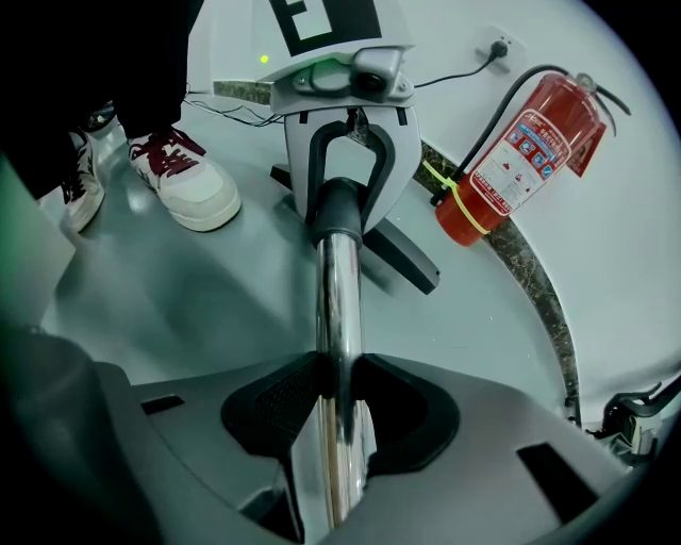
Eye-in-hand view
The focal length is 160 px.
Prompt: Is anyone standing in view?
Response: Yes, someone is.

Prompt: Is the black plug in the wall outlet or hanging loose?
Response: The black plug is in the wall outlet.

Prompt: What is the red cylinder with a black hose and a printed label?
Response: A fire extinguisher

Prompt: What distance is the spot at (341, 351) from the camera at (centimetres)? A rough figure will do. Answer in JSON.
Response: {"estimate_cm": 10}

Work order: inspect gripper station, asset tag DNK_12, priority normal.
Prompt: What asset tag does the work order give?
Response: DNK_12

